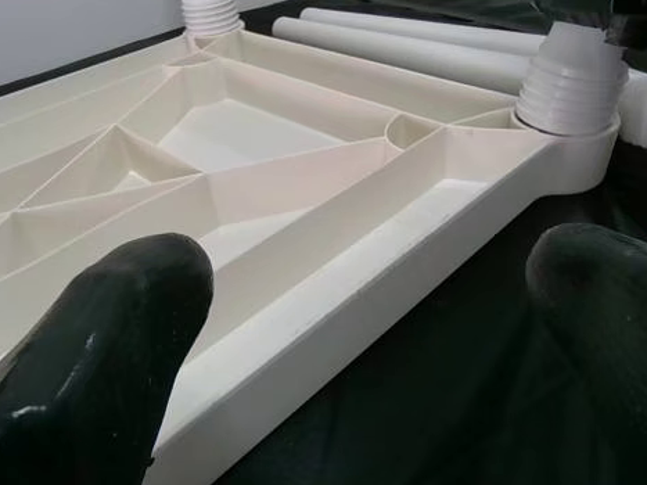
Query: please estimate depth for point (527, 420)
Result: 18.2 centimetres.
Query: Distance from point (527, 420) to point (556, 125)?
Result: 13.6 centimetres.
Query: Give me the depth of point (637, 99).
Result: 28.8 centimetres.
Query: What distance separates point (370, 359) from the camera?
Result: 20.7 centimetres.
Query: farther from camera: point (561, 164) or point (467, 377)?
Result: Point (561, 164).
